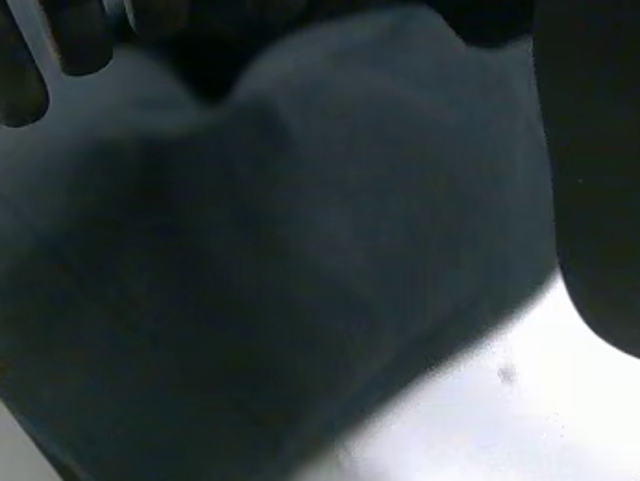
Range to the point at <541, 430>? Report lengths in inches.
Approx. 7.0 inches.

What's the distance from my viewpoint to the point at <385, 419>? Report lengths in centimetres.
Approx. 18.9 centimetres.

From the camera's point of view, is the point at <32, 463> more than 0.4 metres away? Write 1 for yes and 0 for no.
0

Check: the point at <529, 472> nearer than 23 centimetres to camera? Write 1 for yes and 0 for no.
1

